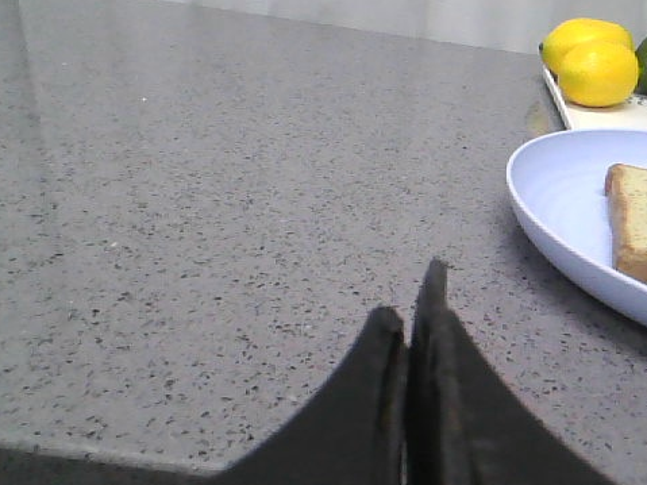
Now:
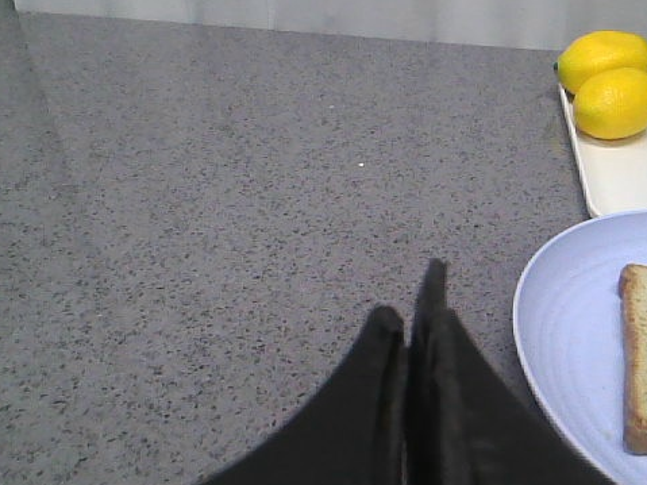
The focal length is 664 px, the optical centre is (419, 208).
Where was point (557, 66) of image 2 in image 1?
[542, 46]
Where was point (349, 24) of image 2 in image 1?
[342, 16]
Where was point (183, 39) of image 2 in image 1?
[179, 13]
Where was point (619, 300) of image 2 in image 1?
[605, 197]
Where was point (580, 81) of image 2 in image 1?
[564, 52]
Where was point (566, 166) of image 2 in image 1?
[551, 120]
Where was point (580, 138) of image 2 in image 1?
[563, 103]
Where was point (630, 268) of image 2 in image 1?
[616, 166]
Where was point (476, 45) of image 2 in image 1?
[462, 45]
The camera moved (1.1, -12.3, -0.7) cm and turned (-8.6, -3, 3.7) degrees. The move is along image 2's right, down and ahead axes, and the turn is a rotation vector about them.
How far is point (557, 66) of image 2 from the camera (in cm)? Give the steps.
Same point in image 1: (542, 46)
Lens distortion: small
Without the rotation = (542, 46) rotated by (8.6, 3, -3.7) degrees = (571, -76)
Parallax in y = -76 - 66 = -142 px
Pixels from centre = -76 - 208 = -284 px
Depth = (focal length × move down - pixels from centre × move ahead) / parallax = (664 × (-12.3) - (-284) × (-0.7)) / (-142) = (-8167.2 - 198.8) / (-142) = -8366 / (-142) = 58.9 cm
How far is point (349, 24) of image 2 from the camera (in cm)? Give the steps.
Same point in image 1: (342, 16)
Lens distortion: small
Without the rotation = (342, 16) rotated by (8.6, 3, -3.7) degrees = (358, -92)
Parallax in y = -92 - 24 = -116 px
Pixels from centre = -92 - 208 = -300 px
Depth = (focal length × move down - pixels from centre × move ahead) / parallax = (664 × (-12.3) - (-300) × (-0.7)) / (-116) = (-8167.2 - 210) / (-116) = -8377.2 / (-116) = 72.2 cm
